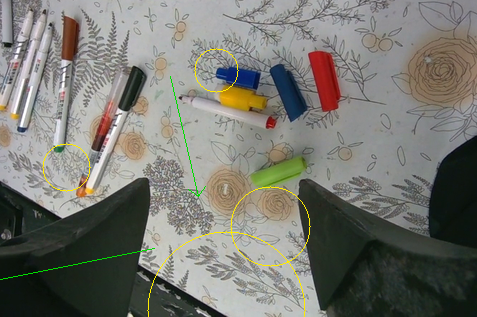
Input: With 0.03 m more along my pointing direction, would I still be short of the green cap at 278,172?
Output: Yes
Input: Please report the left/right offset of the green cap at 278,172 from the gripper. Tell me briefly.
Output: From here, 0.040 m to the right.
